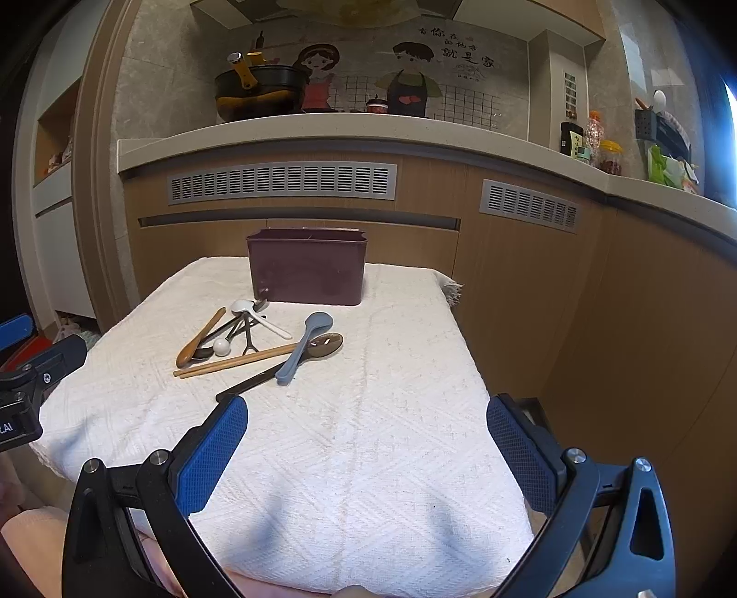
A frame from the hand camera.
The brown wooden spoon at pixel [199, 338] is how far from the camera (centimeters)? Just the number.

32.1

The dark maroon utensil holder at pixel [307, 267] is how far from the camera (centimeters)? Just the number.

41.6

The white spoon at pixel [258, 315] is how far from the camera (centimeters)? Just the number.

39.0

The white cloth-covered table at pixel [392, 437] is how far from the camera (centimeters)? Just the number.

23.1

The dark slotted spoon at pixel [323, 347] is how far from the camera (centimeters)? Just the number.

32.8

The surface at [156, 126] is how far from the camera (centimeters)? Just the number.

59.4

